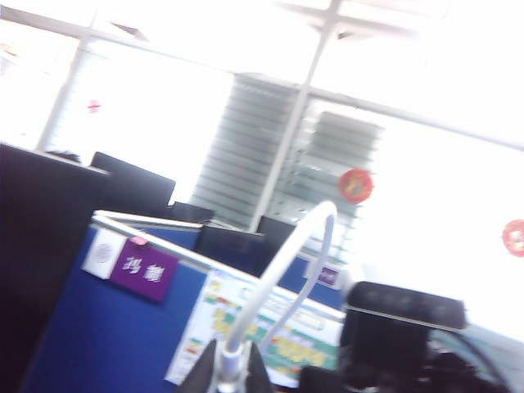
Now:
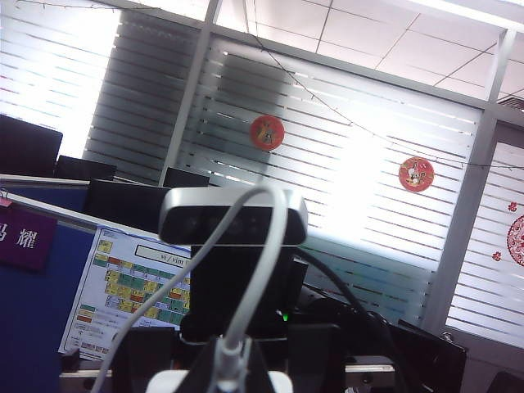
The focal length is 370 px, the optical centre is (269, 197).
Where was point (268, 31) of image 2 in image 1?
[362, 92]
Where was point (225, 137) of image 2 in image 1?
[314, 189]
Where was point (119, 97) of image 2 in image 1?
[224, 150]
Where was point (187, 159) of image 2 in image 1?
[277, 207]
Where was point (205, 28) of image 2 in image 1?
[304, 89]
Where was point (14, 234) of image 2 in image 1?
[145, 268]
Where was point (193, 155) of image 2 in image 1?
[282, 203]
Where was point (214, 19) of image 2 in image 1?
[311, 81]
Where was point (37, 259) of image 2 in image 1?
[160, 291]
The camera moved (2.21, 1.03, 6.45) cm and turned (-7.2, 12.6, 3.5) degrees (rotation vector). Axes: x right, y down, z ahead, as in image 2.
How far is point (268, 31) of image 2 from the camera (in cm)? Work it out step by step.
In image 1: (362, 92)
Lens distortion: small
Without the rotation = (362, 92) rotated by (7.2, -12.6, -3.5) degrees = (273, 40)
Shift in y = 40 - 31 = 9 px, too small to triangulate
Depth ~ 203.9 cm
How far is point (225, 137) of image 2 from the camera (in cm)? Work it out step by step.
In image 1: (314, 189)
Lens distortion: small
Without the rotation = (314, 189) rotated by (7.2, -12.6, -3.5) degrees = (230, 142)
Shift in x = 230 - 225 = 5 px, too small to triangulate
Depth ~ 189.8 cm
